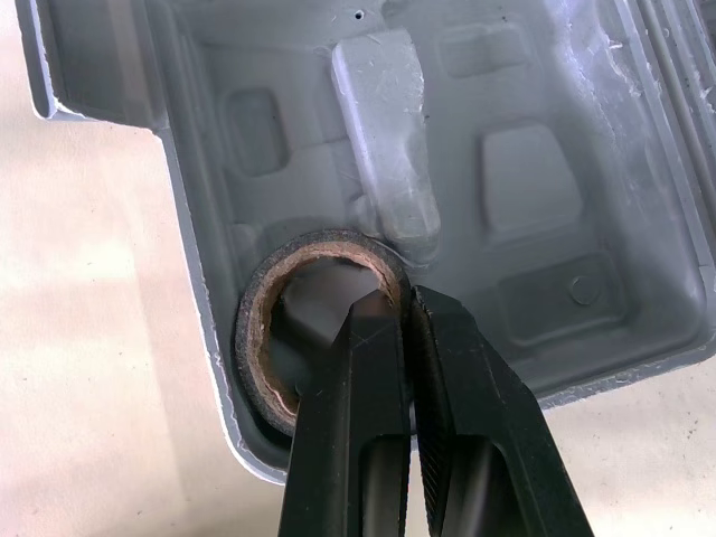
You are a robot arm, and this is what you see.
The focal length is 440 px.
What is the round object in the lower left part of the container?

A roll of black tape

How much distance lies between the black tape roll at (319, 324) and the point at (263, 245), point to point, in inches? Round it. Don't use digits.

one inch

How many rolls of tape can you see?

Just one

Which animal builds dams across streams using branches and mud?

Beavers build dams across streams using branches and mud.

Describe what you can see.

My black gripper is at the edge of a roll of dark tape inside a grey plastic container, which rests on a pale, light-brown surface.

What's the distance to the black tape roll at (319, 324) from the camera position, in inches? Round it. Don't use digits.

four inches

